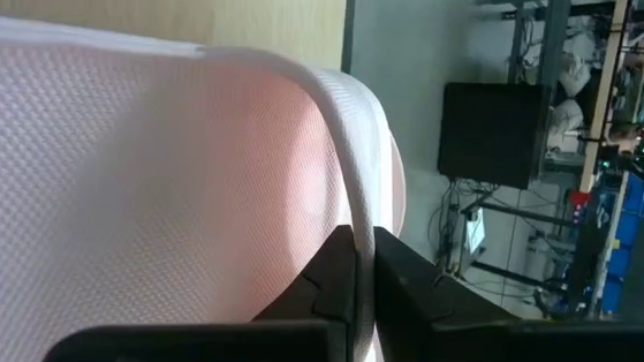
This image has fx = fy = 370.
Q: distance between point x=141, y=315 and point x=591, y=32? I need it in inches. 114.8 inches
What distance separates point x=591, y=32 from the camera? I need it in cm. 225.3 centimeters
